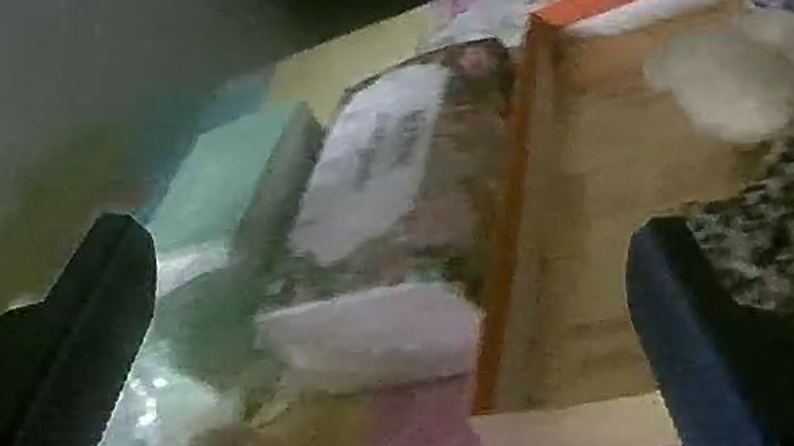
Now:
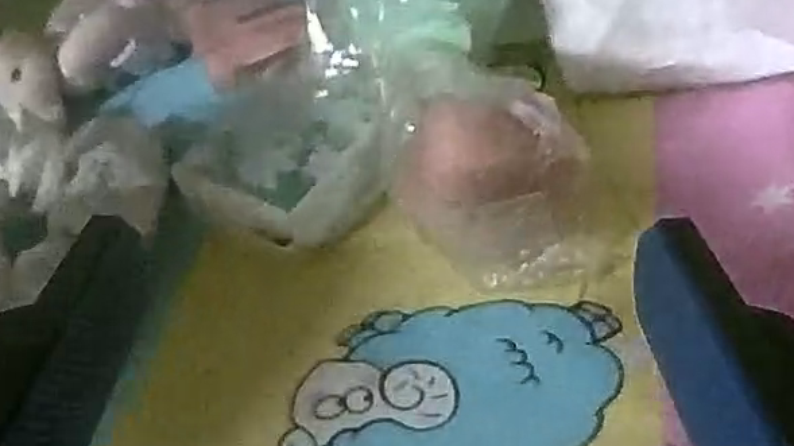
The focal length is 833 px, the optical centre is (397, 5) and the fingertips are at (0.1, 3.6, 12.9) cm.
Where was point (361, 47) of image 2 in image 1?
[152, 398]
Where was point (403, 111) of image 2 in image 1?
[186, 441]
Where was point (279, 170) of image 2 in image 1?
out of view
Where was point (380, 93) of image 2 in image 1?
[172, 427]
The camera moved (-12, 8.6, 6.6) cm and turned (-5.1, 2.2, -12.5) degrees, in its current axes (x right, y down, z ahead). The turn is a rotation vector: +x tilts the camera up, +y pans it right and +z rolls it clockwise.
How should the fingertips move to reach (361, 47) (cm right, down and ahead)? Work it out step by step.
In image 1: (152, 398)
Lens distortion: too large to triangulate
Depth by eye ≈ 21.6 cm
Right of the camera = (x - centre x) × depth / focal length = (361 - 397) × 21.6 / 833 = -0.9 cm
Down from the camera = (y - centre y) × depth / focal length = (47 - 5) × 21.6 / 833 = 1.1 cm
Offset = (right, down, depth) - fingertips = (-0.9, 1.1, 21.6) - (0.1, 3.6, 12.9) = (-1.0, -2.5, 8.7) cm
Between the fingers? no
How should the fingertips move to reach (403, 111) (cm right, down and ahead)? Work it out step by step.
In image 1: (186, 441)
Lens distortion: too large to triangulate
Depth by eye ≈ 19.2 cm
Right of the camera = (x - centre x) × depth / focal length = (403 - 397) × 19.2 / 833 = 0.1 cm
Down from the camera = (y - centre y) × depth / focal length = (111 - 5) × 19.2 / 833 = 2.4 cm
Offset = (right, down, depth) - fingertips = (0.1, 2.4, 19.2) - (0.1, 3.6, 12.9) = (0.0, -1.2, 6.3) cm
Between the fingers? no
